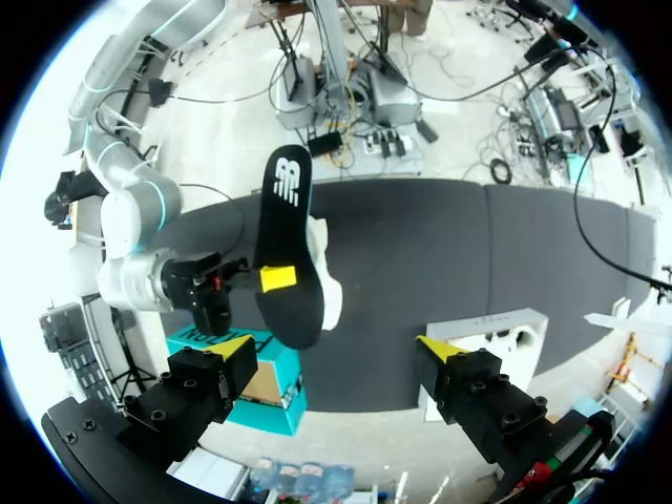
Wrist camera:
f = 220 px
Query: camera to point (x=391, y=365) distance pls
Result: 57.2 centimeters
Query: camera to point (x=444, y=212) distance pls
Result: 51.8 centimeters
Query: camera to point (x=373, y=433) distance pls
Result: 144.1 centimeters
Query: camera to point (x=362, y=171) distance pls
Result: 115.8 centimeters
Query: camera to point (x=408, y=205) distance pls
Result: 53.0 centimeters
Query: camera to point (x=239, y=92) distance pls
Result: 133.8 centimeters
